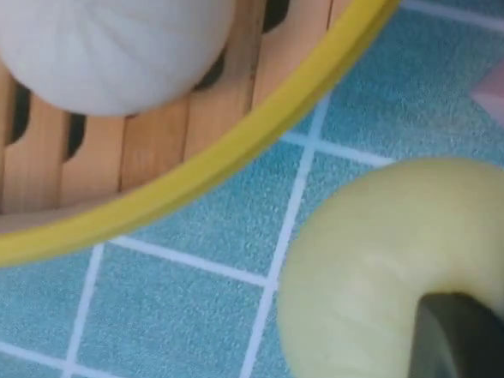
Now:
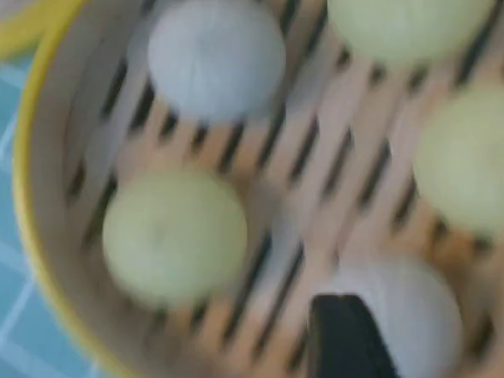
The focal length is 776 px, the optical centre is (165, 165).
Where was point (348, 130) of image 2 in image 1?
out of view
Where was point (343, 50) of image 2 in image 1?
out of view
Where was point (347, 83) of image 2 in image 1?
out of view
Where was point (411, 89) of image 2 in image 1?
out of view
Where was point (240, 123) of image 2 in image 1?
out of view
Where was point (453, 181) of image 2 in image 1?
out of view
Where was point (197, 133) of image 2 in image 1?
out of view
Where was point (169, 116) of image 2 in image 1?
out of view
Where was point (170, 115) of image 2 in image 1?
out of view
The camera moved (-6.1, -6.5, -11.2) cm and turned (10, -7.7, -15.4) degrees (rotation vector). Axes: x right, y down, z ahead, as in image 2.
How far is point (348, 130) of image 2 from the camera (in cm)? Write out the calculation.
In image 1: out of view, so can't triangulate
Depth by eye ≈ 30.3 cm
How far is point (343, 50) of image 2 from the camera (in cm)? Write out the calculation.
In image 1: out of view, so can't triangulate
Depth by eye ≈ 30.7 cm
